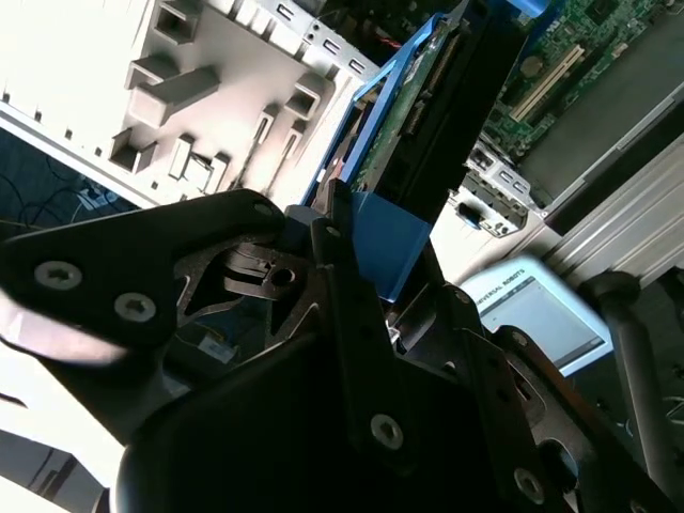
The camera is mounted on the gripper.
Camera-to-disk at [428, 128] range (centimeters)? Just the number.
13.5
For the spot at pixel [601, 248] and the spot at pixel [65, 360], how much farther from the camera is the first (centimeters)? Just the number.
47.6
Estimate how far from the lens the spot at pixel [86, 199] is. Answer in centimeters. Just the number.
150.7
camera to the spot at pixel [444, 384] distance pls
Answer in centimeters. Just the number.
9.0
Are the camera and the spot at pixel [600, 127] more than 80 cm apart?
Nope
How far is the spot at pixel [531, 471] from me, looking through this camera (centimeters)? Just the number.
7.5
